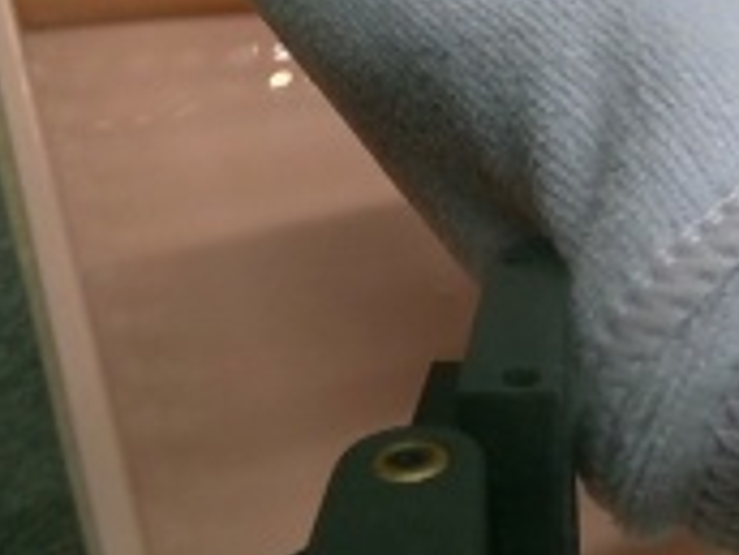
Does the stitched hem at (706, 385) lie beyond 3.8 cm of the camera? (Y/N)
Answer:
Y
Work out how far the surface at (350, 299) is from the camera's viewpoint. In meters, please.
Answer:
0.281 m
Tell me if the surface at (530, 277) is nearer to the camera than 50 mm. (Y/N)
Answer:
N
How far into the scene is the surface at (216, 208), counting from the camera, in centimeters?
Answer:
29.4 cm
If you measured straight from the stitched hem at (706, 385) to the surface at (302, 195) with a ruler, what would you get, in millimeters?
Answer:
229 mm
